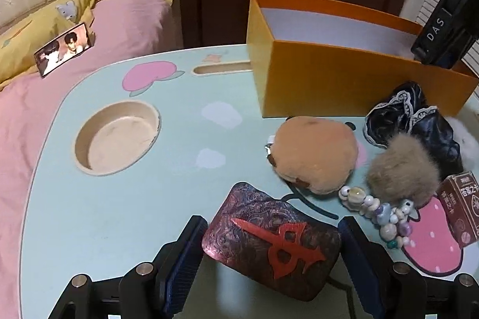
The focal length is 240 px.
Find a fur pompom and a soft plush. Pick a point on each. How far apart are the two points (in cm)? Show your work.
Fur pompom: at (404, 171), depth ≈ 11.8 cm
Soft plush: at (312, 152), depth ≈ 13.3 cm
Offset in the image plane ≈ 5.1 cm
Depth offset = 13.3 - 11.8 = 1.5 cm
Straight-line distance = √(offset in the image plane² + depth offset²) = √(5.1² + 1.5²) = 5.3 cm
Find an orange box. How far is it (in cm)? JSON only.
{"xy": [314, 65], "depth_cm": 14.9}
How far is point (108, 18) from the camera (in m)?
0.444
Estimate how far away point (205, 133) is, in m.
0.168
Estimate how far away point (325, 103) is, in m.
0.181
